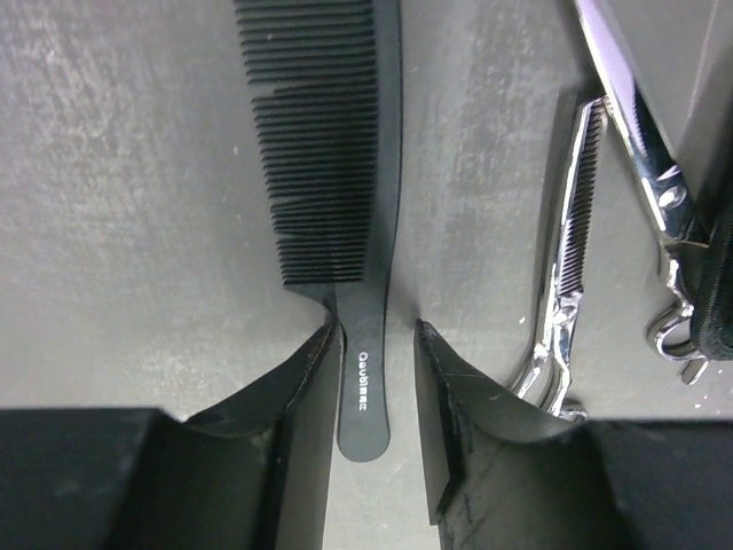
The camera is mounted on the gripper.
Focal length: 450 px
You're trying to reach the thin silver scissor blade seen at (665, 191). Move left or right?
right
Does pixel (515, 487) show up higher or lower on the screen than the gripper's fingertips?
lower
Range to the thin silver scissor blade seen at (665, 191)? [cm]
12.6
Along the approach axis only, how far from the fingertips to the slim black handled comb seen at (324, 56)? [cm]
2.3
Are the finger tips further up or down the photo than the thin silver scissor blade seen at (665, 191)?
down
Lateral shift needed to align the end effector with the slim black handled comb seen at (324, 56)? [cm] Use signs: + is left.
1.2
